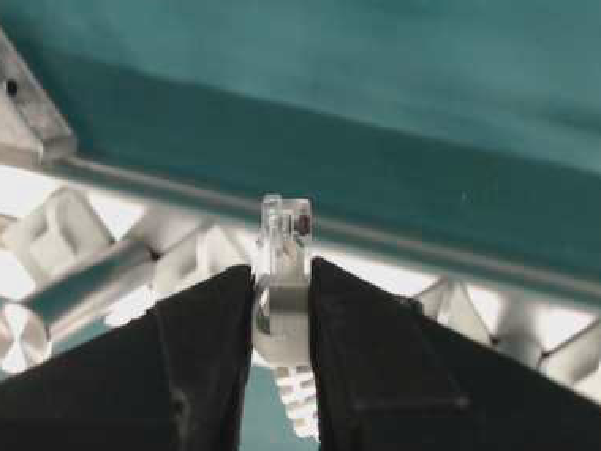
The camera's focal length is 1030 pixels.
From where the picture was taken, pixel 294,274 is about 154 mm away.
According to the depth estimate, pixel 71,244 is 218 mm from the camera.
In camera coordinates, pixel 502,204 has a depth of 231 mm.
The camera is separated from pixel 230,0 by 237 mm.
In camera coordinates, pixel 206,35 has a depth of 240 mm.
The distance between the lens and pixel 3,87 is 228 mm.
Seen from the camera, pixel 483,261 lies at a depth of 224 mm.
